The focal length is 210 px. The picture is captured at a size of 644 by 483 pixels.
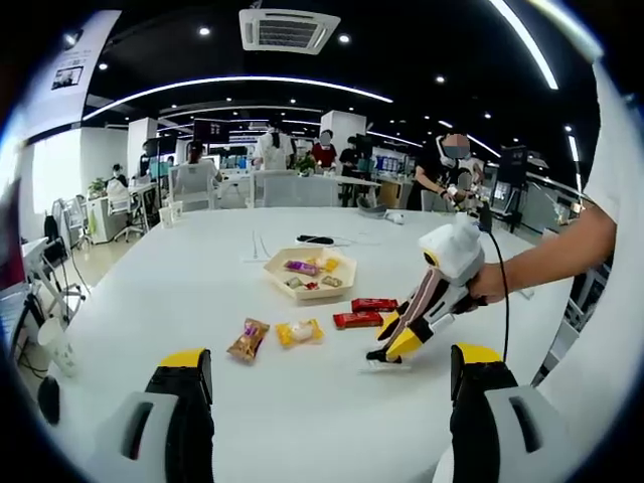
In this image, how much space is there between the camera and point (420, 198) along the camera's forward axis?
1575 mm

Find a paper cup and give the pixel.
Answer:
(55, 344)

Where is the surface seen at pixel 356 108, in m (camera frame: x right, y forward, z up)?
(0.805, 4.914, 3.914)

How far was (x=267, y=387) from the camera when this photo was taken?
8.94 inches

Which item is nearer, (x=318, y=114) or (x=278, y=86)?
(x=278, y=86)

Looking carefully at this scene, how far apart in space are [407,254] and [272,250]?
434mm

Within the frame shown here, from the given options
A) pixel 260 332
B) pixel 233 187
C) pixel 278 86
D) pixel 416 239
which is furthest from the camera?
pixel 278 86

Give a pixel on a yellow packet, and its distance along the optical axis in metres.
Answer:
(300, 332), 0.311 metres

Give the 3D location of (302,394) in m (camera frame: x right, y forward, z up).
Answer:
(-0.032, 0.225, -0.186)

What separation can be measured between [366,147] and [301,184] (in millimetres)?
3291

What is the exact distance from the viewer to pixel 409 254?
0.678 meters

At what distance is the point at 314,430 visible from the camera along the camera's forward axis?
179mm

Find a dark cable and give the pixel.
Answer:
(320, 239)

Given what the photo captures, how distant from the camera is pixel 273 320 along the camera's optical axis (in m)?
0.351

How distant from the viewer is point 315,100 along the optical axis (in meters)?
4.594

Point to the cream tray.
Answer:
(272, 270)

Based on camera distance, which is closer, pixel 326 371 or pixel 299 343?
pixel 326 371

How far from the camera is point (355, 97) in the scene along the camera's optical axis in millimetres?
4283

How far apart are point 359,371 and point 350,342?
0.059 metres

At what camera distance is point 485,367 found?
65 millimetres

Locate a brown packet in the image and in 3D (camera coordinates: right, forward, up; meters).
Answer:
(249, 340), at (-0.114, 0.274, -0.132)

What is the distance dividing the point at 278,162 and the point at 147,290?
2.264m
